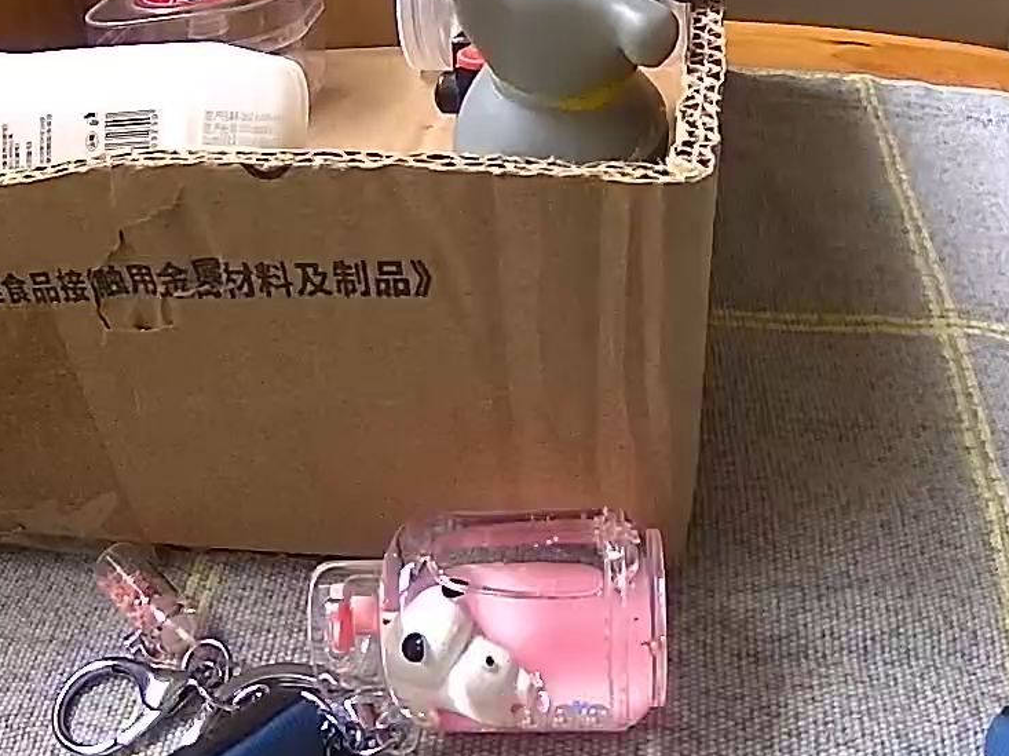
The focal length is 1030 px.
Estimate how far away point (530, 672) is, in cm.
14.0
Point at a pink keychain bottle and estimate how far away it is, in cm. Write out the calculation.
Location: (526, 621)
Endpoints: (486, 515), (488, 730)
Size in the image = √((488 − 486)² + (730 − 515)²) = 215 px
Real size ≈ 3.2 cm
Depth = focal length × real size ÷ size in the image = 1030 × 3.2 ÷ 215 = 15.3 cm
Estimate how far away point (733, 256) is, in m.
0.258
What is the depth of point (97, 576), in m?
0.173
